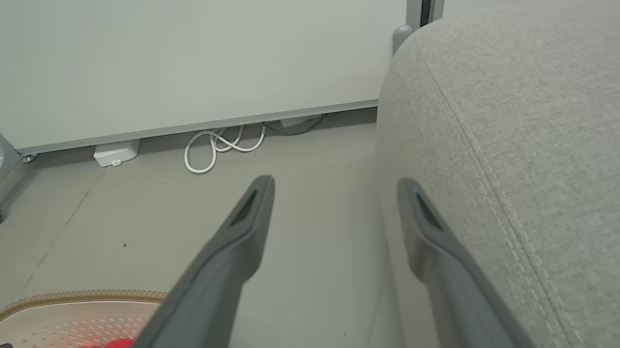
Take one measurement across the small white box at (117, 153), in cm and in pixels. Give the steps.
Real size ≈ 9.9 cm
Edge pixels: (95, 157), (137, 150)
Size in the image = √((137 - 95)² + (157 - 150)²) = 43 px
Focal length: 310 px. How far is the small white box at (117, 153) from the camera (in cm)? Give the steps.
Distance = focal length × real size / size in the image = 310 × 9.9 / 43 = 71.4 cm
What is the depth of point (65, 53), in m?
0.578
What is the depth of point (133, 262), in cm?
55.1
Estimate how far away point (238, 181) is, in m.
0.678
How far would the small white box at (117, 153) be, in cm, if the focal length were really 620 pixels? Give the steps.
Distance = focal length × real size / size in the image = 620 × 9.9 / 43 = 142.7 cm
